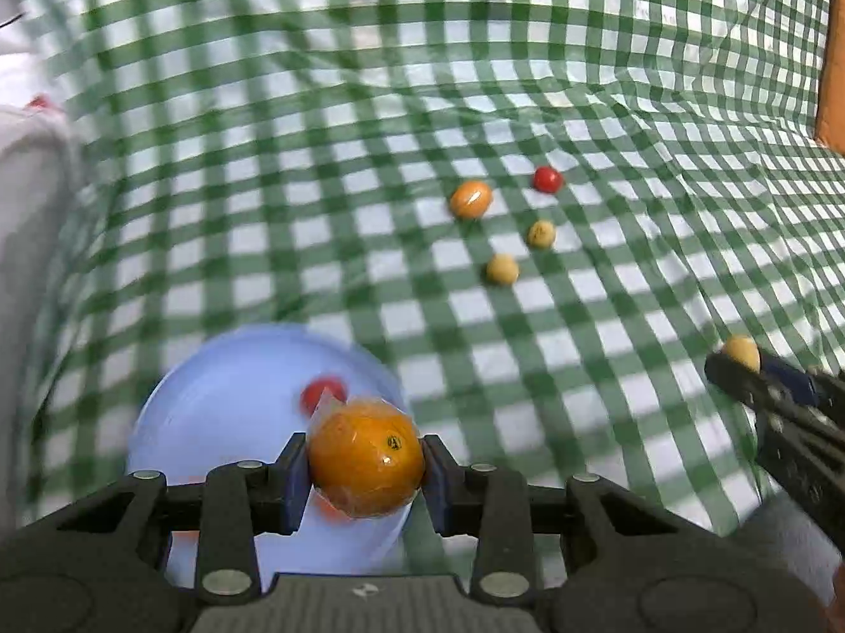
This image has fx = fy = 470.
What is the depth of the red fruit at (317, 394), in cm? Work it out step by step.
True span ~ 3.3 cm
Endpoints: (300, 402), (344, 384)
Span in the image = sqrt((344 - 300)**2 + (402 - 384)**2) = 48 px
Depth = focal length * true span / span in the image = 470 * 3.3 / 48 = 32.3 cm
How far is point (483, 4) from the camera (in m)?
0.487
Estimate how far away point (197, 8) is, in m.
0.425
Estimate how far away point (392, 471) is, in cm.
11.7
